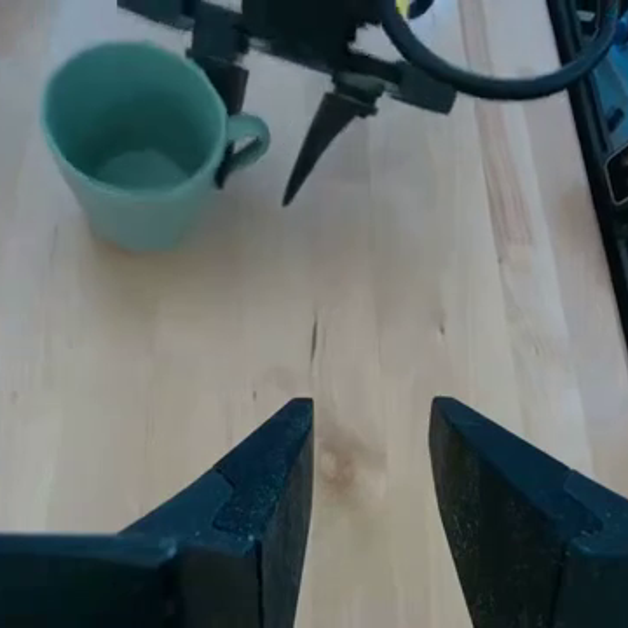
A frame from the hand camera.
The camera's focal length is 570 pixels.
The depth of the green mug is 352 millimeters.
Seen from the wrist camera, the green mug sits off the gripper axis vertically, at 46 millimeters up.
The horizontal offset in the image from the tool tip to the green mug is 120 millimeters left.
